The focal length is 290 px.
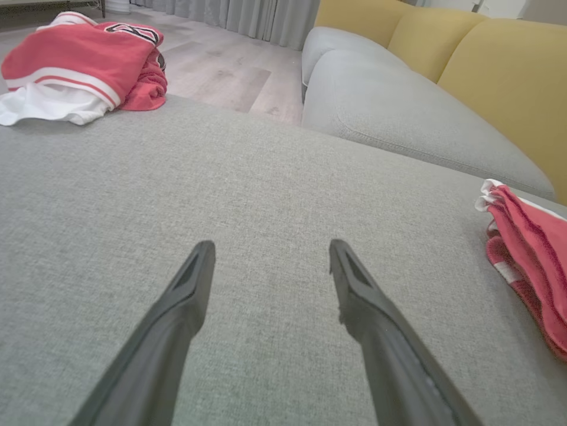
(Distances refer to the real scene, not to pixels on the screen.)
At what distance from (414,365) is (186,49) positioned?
2.50 m

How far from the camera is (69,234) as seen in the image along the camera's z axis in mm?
171

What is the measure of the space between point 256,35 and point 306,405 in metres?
3.80

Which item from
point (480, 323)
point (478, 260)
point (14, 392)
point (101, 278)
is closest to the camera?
point (14, 392)

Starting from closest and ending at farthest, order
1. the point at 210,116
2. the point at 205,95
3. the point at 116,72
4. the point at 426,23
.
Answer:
the point at 116,72 → the point at 210,116 → the point at 205,95 → the point at 426,23

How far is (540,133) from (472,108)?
15.14 inches

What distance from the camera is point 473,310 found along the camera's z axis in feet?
0.66

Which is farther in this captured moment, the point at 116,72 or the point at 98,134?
the point at 116,72

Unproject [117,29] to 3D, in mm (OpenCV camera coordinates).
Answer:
(-188, -208, 320)

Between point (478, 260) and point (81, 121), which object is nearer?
point (478, 260)

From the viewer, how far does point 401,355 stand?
0.06 metres

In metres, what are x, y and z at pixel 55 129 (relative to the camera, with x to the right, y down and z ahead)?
(-0.213, -0.079, 0.260)

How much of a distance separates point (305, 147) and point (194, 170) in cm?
14.9

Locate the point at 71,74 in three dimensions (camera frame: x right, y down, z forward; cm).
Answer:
(-22.1, -14.5, 29.1)

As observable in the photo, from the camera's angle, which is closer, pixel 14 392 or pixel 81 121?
pixel 14 392

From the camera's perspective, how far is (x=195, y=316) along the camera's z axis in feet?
0.26

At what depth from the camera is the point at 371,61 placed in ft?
3.93

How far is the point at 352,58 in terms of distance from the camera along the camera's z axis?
1181 millimetres

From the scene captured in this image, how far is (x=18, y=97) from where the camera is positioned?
0.27 meters

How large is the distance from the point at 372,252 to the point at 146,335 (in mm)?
186

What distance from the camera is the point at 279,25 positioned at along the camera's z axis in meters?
3.22

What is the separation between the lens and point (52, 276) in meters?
0.15

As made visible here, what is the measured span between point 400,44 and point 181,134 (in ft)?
7.83
